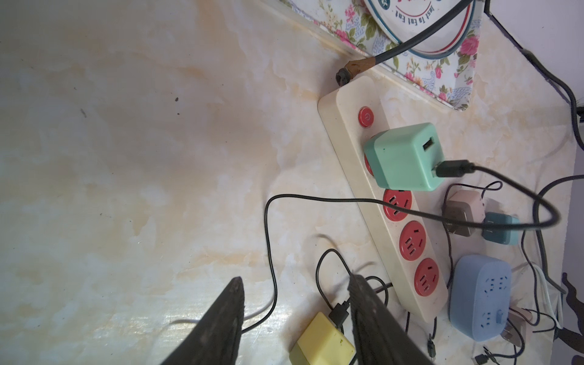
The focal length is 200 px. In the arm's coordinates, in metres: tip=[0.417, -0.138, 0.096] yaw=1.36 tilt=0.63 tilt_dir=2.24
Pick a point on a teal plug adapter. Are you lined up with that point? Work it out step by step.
Teal plug adapter: pixel (404, 154)
Spot straight below the gripper: (252, 242)
Gap right in the picture ≈ 0.090 m
Gap up in the picture ≈ 0.065 m
Picture right, in the arm's axes = (cos(yaw), sin(yaw)) = (cos(1.36), sin(1.36)) = (0.209, 0.978)
Picture up, in the arm's axes = (-sin(yaw), cos(yaw)) = (-0.978, 0.209)
Move = gap right · picture right + gap up · picture up = 0.090 · (0.209, 0.978) + 0.065 · (-0.978, 0.209) = (-0.045, 0.102) m
Target = tip + move = (0.417, -0.138) + (-0.045, 0.102) = (0.372, -0.036) m
Distance to move = √((-0.045)² + 0.102²) = 0.111 m
Lined up (within 0.02 m)? 0.111 ≥ 0.02, so no
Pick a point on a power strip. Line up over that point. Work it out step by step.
Power strip: pixel (351, 113)
Spot straight below the gripper: (252, 242)
Gap right in the picture ≈ 0.077 m
Gap up in the picture ≈ 0.100 m
Picture right, in the arm's axes = (cos(yaw), sin(yaw)) = (cos(1.36), sin(1.36)) = (0.209, 0.978)
Picture up, in the arm's axes = (-sin(yaw), cos(yaw)) = (-0.978, 0.209)
Move = gap right · picture right + gap up · picture up = 0.077 · (0.209, 0.978) + 0.100 · (-0.978, 0.209) = (-0.082, 0.096) m
Target = tip + move = (0.417, -0.138) + (-0.082, 0.096) = (0.335, -0.042) m
Distance to move = √((-0.082)² + 0.096²) = 0.126 m
Lined up before the move (within 0.02 m)? 0.126 ≥ 0.02, so no
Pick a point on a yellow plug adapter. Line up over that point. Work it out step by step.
Yellow plug adapter: pixel (323, 346)
Spot straight below the gripper: (252, 242)
Gap right in the picture ≈ 0.055 m
Gap up in the picture ≈ -0.083 m
Picture right, in the arm's axes = (cos(yaw), sin(yaw)) = (cos(1.36), sin(1.36)) = (0.209, 0.978)
Picture up, in the arm's axes = (-sin(yaw), cos(yaw)) = (-0.978, 0.209)
Move = gap right · picture right + gap up · picture up = 0.055 · (0.209, 0.978) + (-0.083) · (-0.978, 0.209) = (0.093, 0.036) m
Target = tip + move = (0.417, -0.138) + (0.093, 0.036) = (0.510, -0.102) m
Distance to move = √(0.093² + 0.036²) = 0.100 m
Lined up before the move (within 0.02 m)? 0.100 ≥ 0.02, so no
